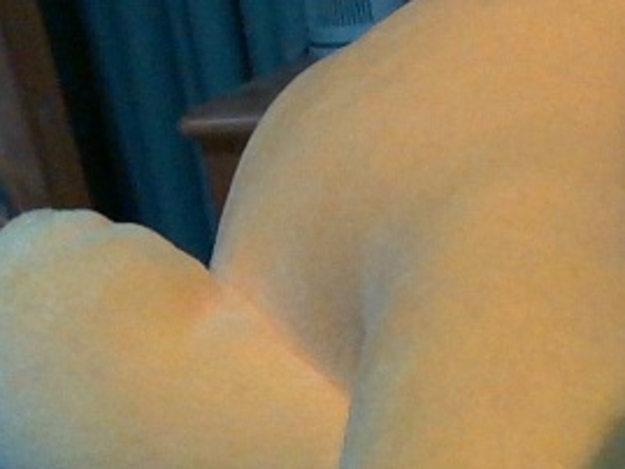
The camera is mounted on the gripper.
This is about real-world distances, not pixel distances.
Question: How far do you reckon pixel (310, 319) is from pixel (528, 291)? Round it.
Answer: 5 cm.

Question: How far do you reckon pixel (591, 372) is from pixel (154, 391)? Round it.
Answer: 7 cm.

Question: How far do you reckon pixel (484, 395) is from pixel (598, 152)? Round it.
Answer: 4 cm.

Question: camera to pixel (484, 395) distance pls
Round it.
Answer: 7 cm.

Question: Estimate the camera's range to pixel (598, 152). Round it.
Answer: 9 cm.

